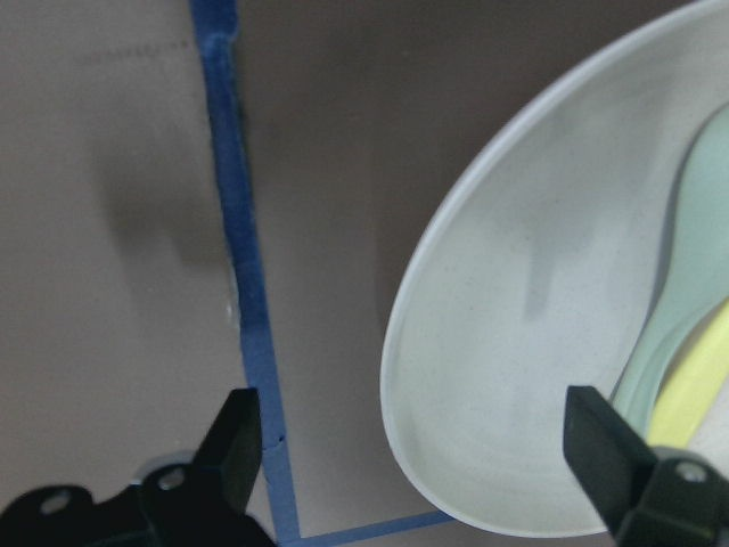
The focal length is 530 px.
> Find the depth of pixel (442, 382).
6.9 in.
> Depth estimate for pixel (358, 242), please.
6.1 in.
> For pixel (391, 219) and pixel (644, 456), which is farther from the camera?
Pixel (391, 219).
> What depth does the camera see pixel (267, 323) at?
6.5 in.
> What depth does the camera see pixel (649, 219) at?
6.7 in.
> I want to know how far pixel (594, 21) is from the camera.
5.4 in.
